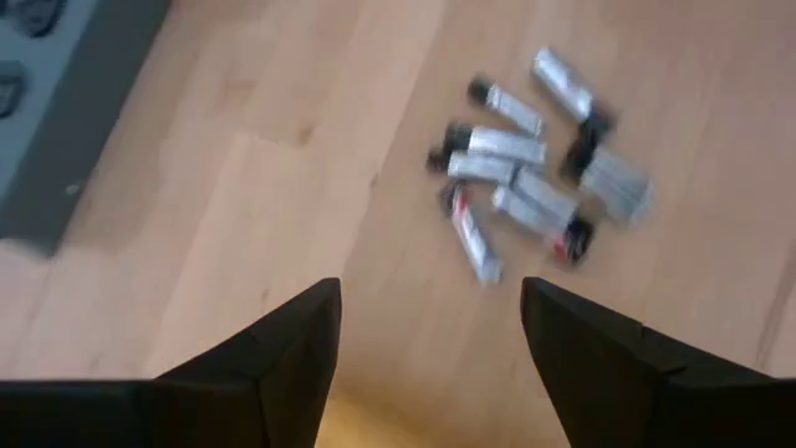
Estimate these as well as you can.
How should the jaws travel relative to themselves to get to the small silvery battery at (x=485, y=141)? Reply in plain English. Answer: For the jaws to reach the small silvery battery at (x=485, y=141), they need to travel 1 inch to the right, 1 inch up and 4 inches forward.
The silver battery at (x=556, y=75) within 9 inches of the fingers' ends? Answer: yes
